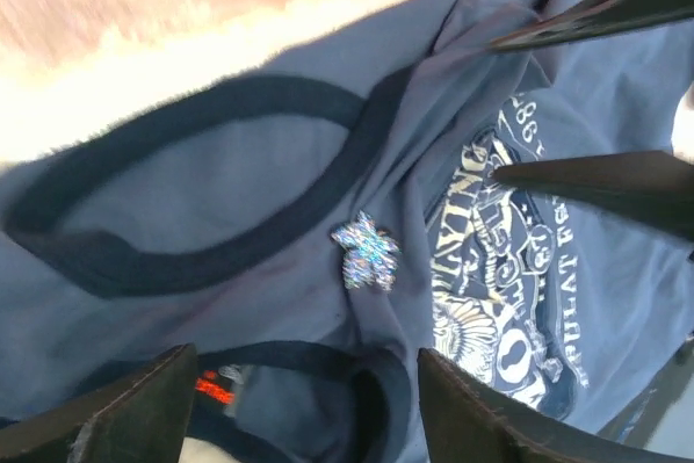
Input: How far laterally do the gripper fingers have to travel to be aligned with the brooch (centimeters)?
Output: 2.7 cm right
